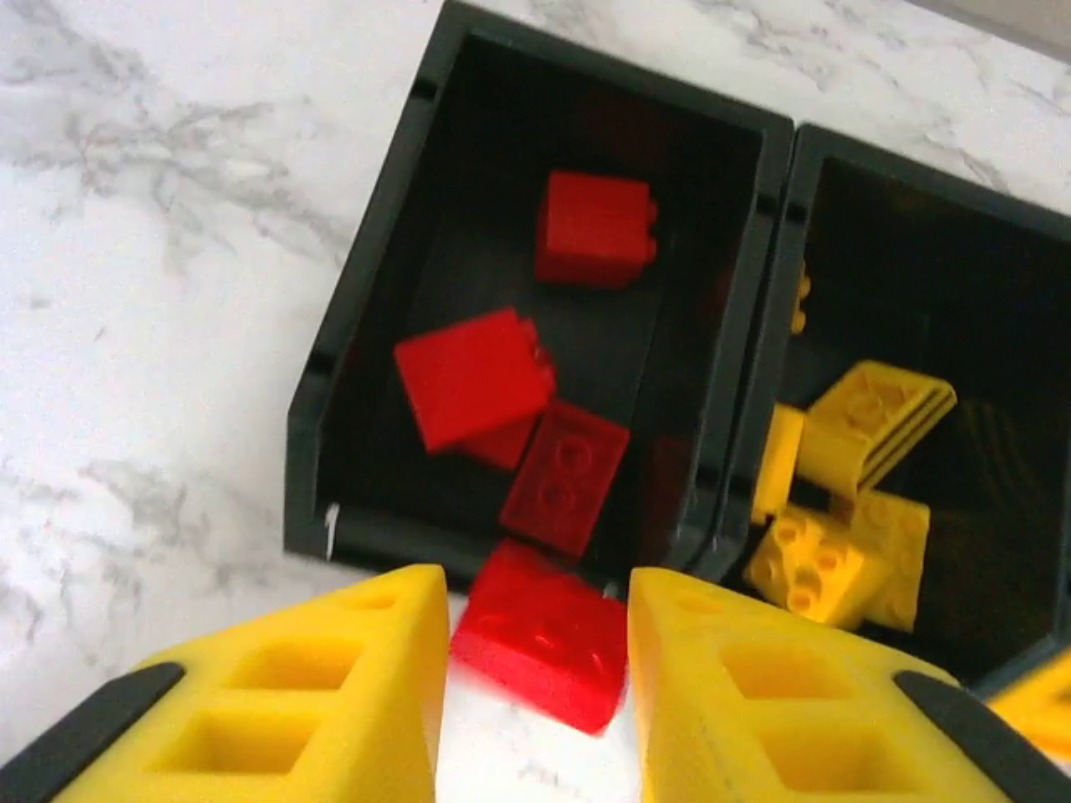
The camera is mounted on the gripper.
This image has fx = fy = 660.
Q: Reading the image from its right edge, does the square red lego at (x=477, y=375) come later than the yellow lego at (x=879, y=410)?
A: yes
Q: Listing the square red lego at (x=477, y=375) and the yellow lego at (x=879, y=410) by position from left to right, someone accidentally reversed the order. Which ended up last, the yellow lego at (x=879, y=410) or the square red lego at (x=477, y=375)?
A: the square red lego
